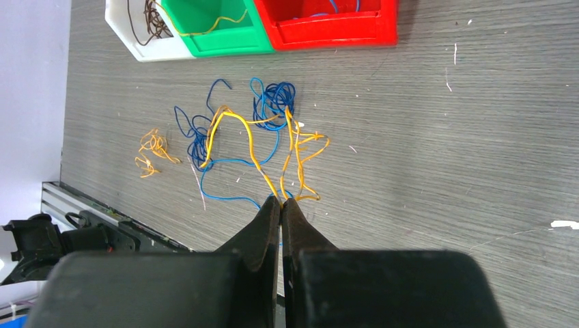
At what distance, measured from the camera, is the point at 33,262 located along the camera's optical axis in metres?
0.406

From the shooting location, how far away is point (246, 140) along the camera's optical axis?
0.356 metres

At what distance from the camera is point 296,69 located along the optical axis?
317 mm

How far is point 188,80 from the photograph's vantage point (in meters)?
0.413

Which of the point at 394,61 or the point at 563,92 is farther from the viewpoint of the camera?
the point at 394,61

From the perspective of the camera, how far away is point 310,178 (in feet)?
1.021

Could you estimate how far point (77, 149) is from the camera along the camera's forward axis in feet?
1.982

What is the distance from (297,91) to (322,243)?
254 millimetres

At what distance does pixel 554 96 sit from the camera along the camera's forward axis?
205 millimetres

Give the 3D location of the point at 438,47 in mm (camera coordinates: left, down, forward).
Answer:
(-126, -100, 243)

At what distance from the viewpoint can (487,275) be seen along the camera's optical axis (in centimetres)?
22.8

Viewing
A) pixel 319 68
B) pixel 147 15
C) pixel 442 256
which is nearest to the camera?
pixel 442 256

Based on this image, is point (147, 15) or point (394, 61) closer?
point (394, 61)

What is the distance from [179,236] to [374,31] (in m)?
0.363

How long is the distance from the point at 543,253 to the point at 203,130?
36.8cm

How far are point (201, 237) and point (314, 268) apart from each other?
1.309ft

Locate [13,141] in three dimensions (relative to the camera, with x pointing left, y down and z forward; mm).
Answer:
(599, -57, 643)

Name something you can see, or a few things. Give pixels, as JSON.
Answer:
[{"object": "yellow cable", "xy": [250, 139]}]
